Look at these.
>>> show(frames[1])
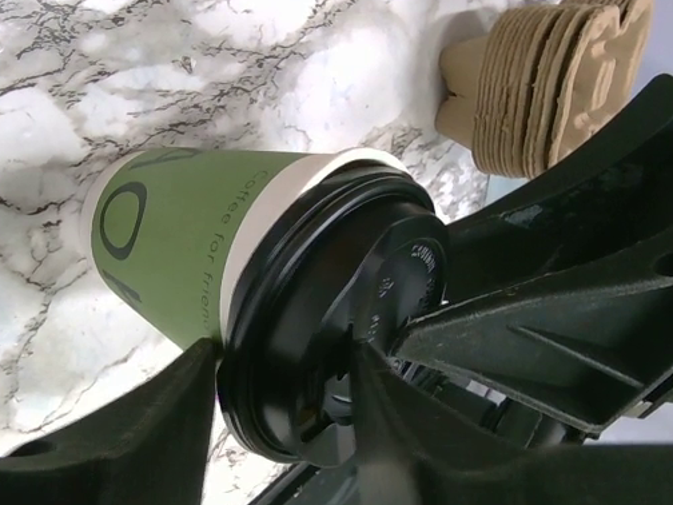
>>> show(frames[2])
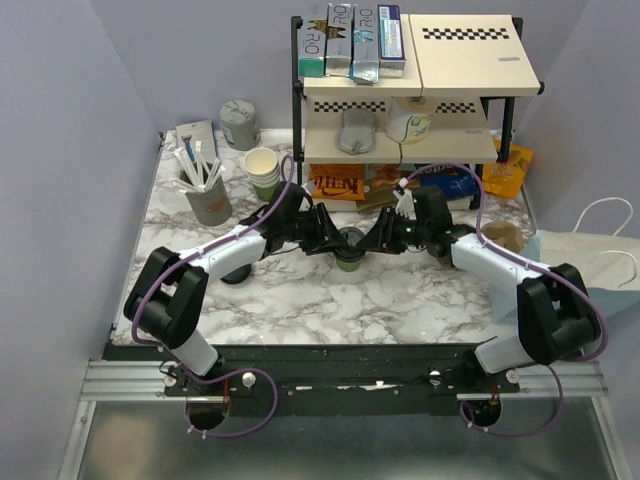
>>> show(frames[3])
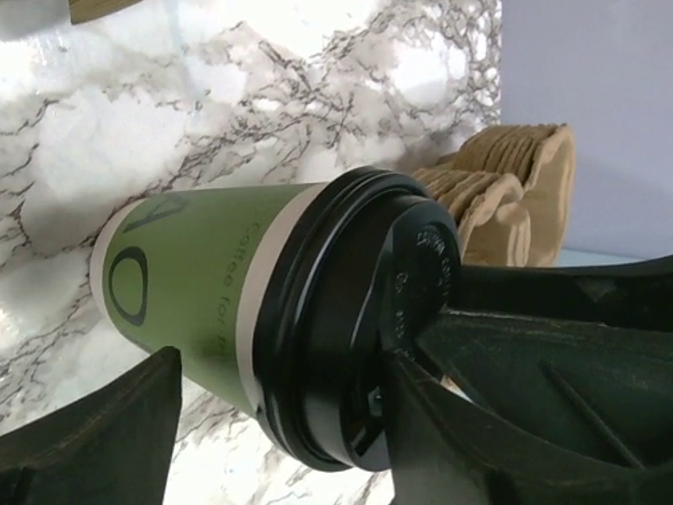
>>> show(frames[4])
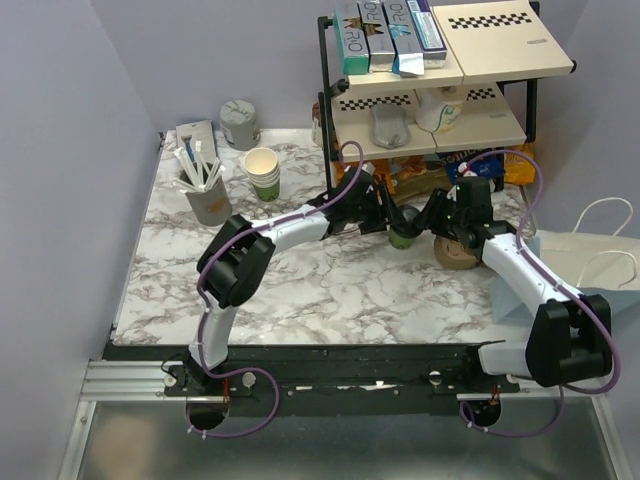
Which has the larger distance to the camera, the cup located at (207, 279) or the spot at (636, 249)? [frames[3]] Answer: The spot at (636, 249) is the more distant one.
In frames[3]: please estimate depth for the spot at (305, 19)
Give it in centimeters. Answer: It's about 27.3 centimetres away.
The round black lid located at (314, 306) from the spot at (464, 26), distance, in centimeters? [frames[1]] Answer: ~33.2 centimetres
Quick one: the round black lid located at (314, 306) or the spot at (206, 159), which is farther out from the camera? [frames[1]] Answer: It would be the spot at (206, 159).
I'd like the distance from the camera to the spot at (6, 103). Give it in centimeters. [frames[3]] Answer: 16.5 centimetres, roughly.
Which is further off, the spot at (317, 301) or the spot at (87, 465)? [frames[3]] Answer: It's the spot at (317, 301).
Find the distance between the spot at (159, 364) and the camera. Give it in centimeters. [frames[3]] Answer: It's 11.7 centimetres away.
